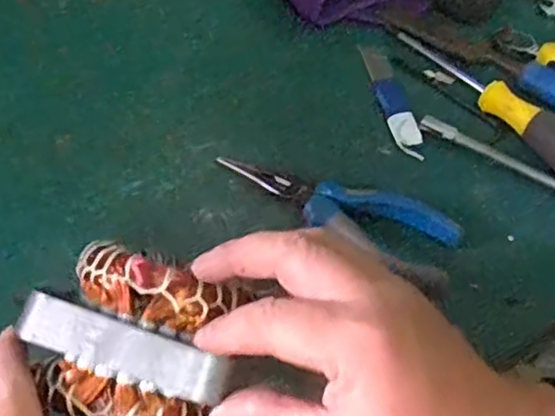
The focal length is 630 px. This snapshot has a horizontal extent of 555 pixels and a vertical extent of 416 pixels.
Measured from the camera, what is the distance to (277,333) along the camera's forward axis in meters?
0.223

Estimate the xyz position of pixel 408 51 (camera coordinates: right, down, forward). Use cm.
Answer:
(9.9, -11.9, 47.1)

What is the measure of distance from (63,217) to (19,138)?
7.9cm

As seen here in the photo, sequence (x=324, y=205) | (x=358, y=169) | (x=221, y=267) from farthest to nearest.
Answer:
(x=358, y=169)
(x=324, y=205)
(x=221, y=267)

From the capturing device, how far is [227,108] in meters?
0.450

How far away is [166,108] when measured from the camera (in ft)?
1.483

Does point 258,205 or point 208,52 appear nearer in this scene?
point 258,205

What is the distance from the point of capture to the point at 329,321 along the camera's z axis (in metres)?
0.216

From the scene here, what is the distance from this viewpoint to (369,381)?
21.1 cm

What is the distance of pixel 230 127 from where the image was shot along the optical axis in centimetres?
44.0

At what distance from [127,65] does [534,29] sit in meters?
0.325

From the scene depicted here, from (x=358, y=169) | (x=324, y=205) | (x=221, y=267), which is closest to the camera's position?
(x=221, y=267)

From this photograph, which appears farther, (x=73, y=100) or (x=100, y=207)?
(x=73, y=100)

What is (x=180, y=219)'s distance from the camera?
0.396 m

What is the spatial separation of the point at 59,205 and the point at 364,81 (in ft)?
0.732

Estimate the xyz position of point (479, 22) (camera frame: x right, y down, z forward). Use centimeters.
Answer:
(15.2, -14.0, 46.4)

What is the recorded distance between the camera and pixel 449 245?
0.373 meters

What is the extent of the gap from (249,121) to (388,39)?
0.129m

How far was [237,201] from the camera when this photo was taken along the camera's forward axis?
1.301 ft

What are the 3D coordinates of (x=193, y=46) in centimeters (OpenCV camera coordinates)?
(-6.3, -12.2, 48.7)

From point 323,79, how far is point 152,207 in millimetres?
157

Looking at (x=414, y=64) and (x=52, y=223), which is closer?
(x=52, y=223)

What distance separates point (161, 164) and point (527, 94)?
0.851 feet
